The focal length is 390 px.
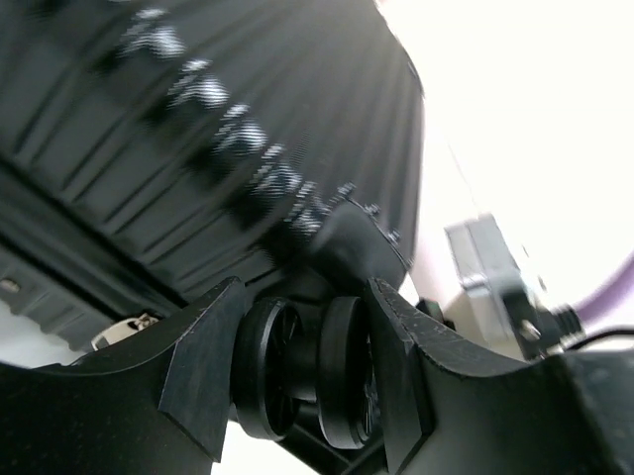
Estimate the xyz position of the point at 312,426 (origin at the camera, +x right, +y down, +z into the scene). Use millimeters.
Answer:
(-4, 96, 203)

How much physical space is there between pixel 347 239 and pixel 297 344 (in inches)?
2.54

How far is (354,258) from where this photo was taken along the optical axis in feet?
0.60

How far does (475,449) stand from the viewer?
59mm

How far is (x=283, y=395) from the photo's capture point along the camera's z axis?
0.13 m

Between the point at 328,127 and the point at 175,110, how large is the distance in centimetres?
9.3

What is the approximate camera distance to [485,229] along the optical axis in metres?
0.16

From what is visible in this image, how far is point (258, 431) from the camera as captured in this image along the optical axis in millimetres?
125

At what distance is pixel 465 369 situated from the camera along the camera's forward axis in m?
0.06

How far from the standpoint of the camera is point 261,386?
12.1cm

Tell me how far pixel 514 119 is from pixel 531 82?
0.190 ft

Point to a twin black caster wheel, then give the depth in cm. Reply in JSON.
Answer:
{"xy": [307, 371], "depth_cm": 12.9}

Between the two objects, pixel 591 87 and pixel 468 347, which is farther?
pixel 591 87

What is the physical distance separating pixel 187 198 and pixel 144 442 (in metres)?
0.11

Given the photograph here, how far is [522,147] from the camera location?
61.9 cm

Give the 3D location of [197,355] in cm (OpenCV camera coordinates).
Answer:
(-3.1, 2.8, 9.7)

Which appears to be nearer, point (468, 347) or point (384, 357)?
point (468, 347)

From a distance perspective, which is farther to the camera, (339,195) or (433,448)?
(339,195)
